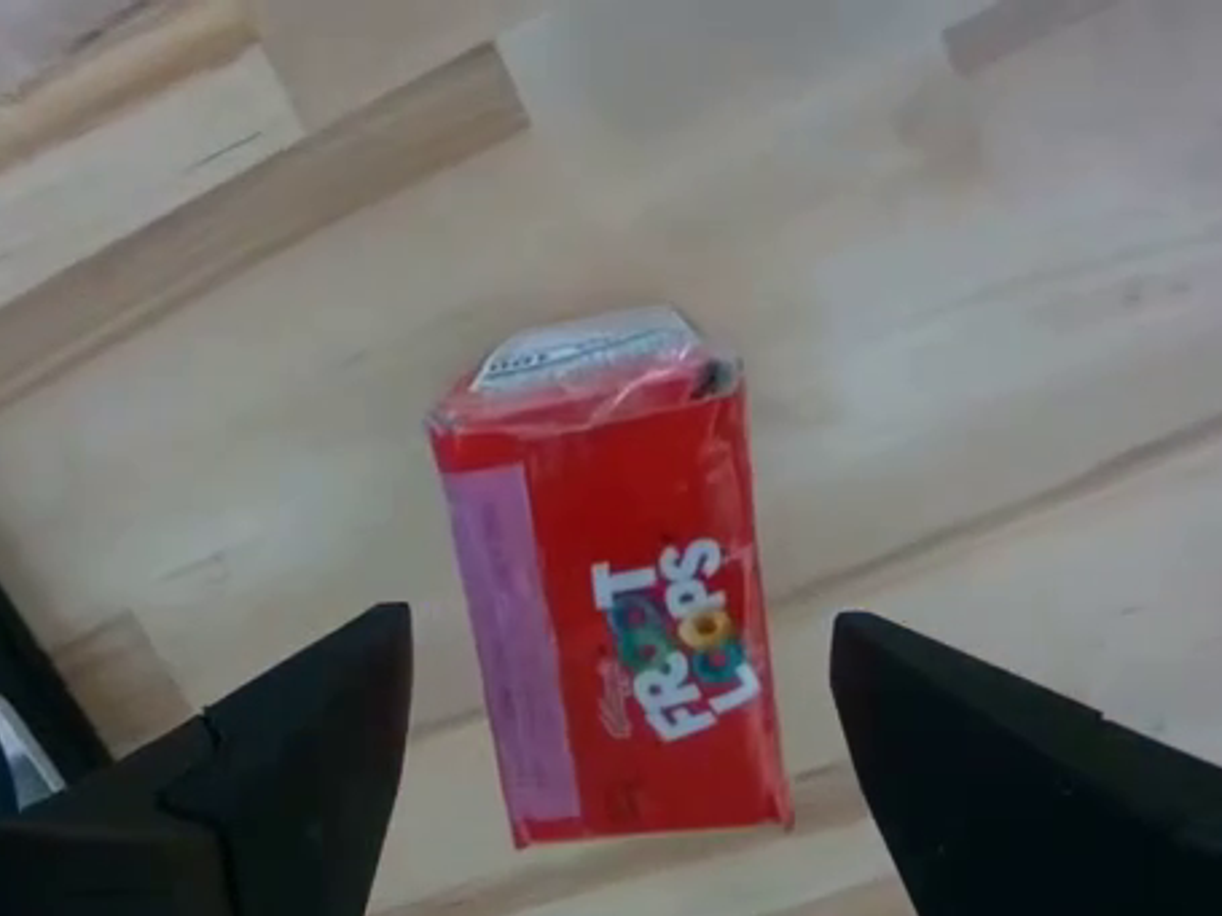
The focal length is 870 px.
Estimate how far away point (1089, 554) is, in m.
0.231
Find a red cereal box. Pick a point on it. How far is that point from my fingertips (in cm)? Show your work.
Where the fingertips would meet: pixel (625, 644), depth: about 11.0 cm
Red cereal box: pixel (586, 433), depth: about 11.0 cm
Forward = object depth - fingertip depth = 11.0 - 11.0 = 0.0 cm
Right of the fingertips: about -0.5 cm
Down from the fingertips: about -2.6 cm
Distance = sqrt(forward^2 + right^2 + down^2) = sqrt(0.0^2 + (-0.5)^2 + (-2.6)^2) = 2.6 cm
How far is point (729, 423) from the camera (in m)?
0.108
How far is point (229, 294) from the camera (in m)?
0.230
